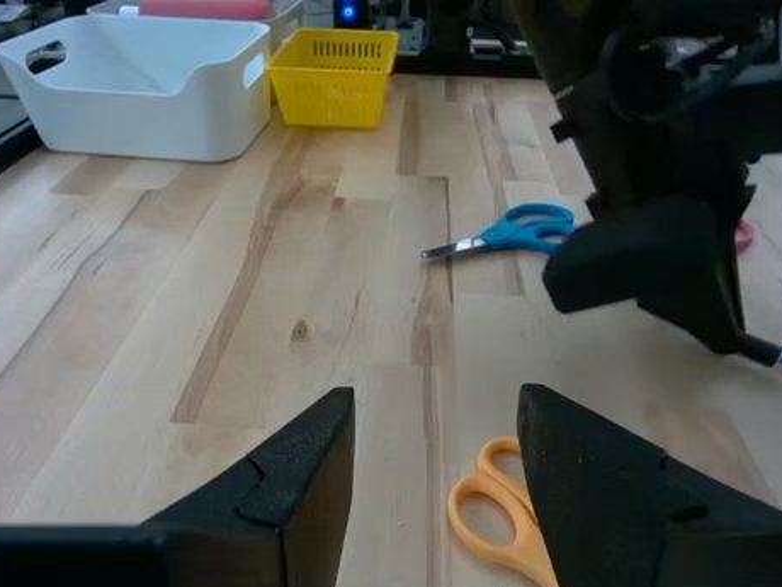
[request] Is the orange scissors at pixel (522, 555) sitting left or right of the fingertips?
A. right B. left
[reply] A
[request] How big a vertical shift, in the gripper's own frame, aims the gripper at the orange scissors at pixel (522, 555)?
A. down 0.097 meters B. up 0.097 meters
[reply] A
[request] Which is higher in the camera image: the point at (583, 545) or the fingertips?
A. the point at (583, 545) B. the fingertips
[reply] B
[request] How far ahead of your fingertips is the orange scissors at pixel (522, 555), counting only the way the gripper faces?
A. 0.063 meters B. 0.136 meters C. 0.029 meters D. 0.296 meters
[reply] A
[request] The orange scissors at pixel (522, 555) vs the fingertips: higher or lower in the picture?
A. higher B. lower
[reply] B
